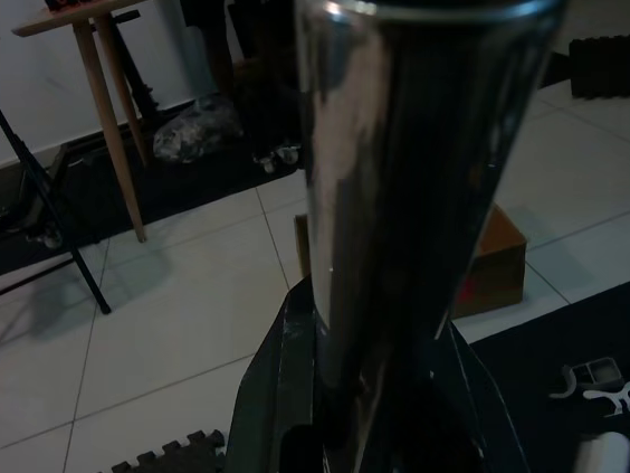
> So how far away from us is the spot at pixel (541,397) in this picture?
810 millimetres.
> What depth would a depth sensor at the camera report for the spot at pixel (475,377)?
67 millimetres.
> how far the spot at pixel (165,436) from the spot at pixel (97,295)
511 millimetres.
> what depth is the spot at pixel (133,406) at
1021 millimetres.
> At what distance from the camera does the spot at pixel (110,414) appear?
1020 millimetres.
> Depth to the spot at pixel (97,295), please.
1275 millimetres.
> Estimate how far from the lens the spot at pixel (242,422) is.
63 millimetres.
